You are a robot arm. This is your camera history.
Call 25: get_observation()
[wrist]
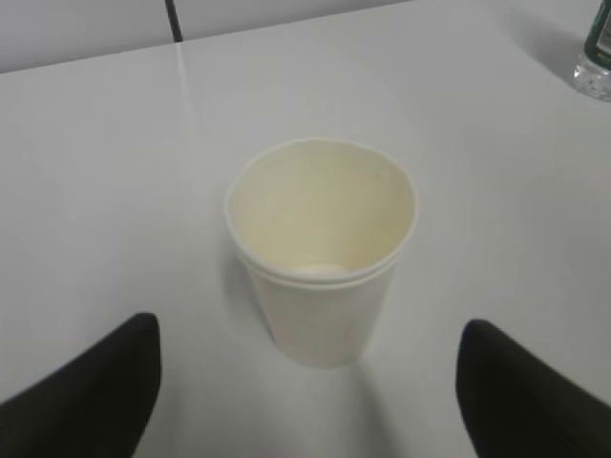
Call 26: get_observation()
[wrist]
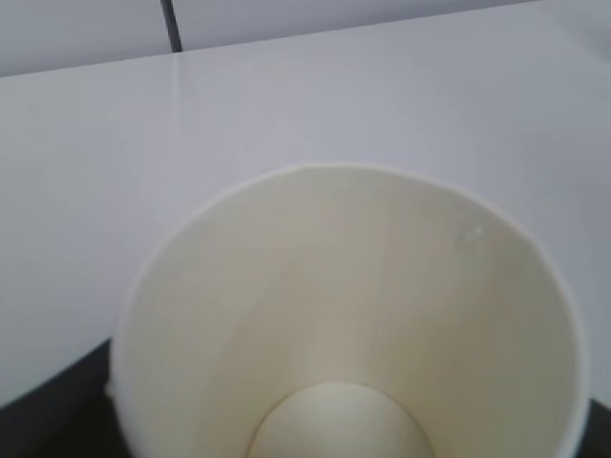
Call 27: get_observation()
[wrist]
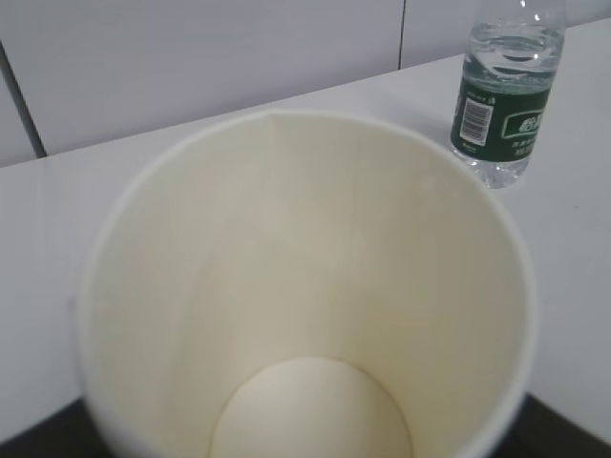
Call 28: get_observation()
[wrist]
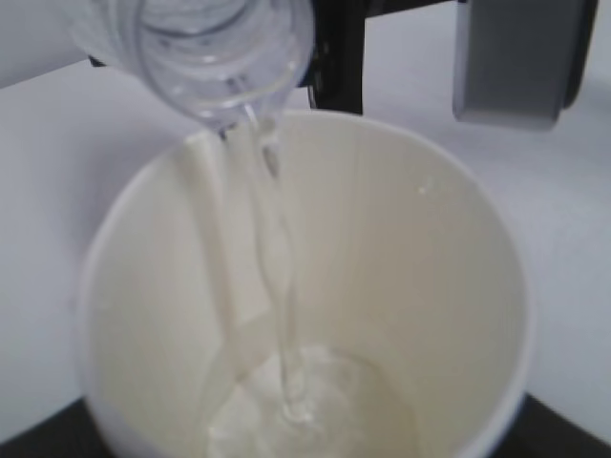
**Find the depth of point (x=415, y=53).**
That's 41.9 cm.

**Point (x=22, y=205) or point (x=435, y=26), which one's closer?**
Point (x=22, y=205) is closer to the camera.

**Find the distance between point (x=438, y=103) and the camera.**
The depth is 35.5 cm.

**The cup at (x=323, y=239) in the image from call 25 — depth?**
Around 23.7 cm.

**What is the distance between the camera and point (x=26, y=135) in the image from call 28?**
Approximately 33.1 cm.

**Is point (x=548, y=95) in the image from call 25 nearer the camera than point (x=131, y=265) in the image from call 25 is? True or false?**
False.

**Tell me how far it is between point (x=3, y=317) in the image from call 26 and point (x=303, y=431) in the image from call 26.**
About 12.1 cm.

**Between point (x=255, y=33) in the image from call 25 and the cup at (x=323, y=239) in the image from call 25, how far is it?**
Estimated: 28.3 cm.

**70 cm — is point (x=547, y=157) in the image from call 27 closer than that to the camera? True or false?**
True.

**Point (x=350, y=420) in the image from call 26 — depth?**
I'd say 14.1 cm.

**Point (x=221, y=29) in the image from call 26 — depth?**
About 36.8 cm from the camera.

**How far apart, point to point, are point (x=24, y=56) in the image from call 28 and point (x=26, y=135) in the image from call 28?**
About 10.2 cm.

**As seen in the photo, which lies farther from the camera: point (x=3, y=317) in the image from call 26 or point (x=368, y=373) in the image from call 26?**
The more distant is point (x=3, y=317) in the image from call 26.

